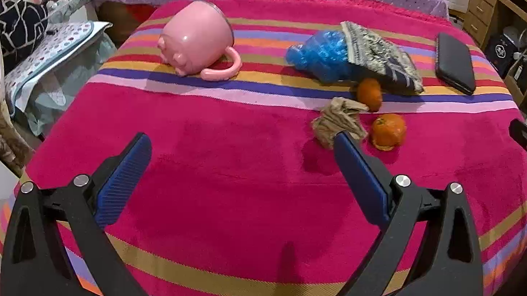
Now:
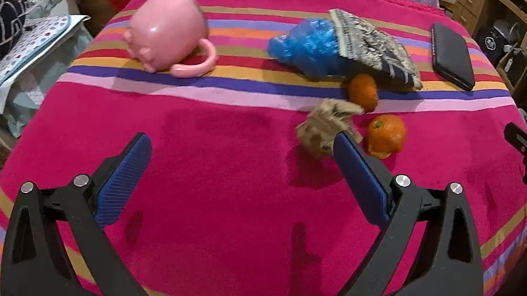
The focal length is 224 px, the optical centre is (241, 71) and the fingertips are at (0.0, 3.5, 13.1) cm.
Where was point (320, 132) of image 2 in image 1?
[331, 124]
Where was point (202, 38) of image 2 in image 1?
[228, 46]
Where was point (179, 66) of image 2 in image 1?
[208, 71]
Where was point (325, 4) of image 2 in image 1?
[337, 17]
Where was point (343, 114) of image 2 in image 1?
[350, 110]
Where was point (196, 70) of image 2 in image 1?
[223, 74]
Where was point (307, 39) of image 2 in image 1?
[320, 48]
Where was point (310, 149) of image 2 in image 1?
[323, 141]
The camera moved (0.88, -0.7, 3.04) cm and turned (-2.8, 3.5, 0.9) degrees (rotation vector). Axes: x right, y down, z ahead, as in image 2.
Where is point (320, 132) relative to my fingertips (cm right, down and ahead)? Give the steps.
In image 1: (331, 124)
Lens distortion: too large to triangulate
Depth ≈ 13.6 cm
Right of the camera ≈ 5.2 cm
Down from the camera ≈ 3.9 cm
Offset = (right, down, depth) - fingertips = (5.2, 3.9, 13.6) - (0.0, 3.5, 13.1) = (5.2, 0.4, 0.5) cm
Is that point where the fingertips would close? no
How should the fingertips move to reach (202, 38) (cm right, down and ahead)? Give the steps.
In image 1: (228, 46)
Lens distortion: small
Corrected for the turn = (228, 46) rotated by (2.8, -3.5, -0.9) degrees = (214, 35)
Disparity in x = 214 - 202 = 12 px
Pixels from centre = 214 - 241 = -27 px
Depth = (focal length · move right - pixels from centre · move ahead) / disparity = (224 · 0.88 - (-27) · 3.04) / 12 = (197.12 - (-82.08)) / 12 = 279.2 / 12 = 23.3 cm
Right of the camera = (x - centre x) · depth / focal length = (202 - 241) · 23.3 / 224 = -4.1 cm
Down from the camera = (y - centre y) · depth / focal length = (38 - 71) · 23.3 / 224 = -3.4 cm
Offset = (right, down, depth) - fingertips = (-4.1, -3.4, 23.3) - (0.0, 3.5, 13.1) = (-4.1, -6.9, 10.2) cm
Is that point where the fingertips would close? no
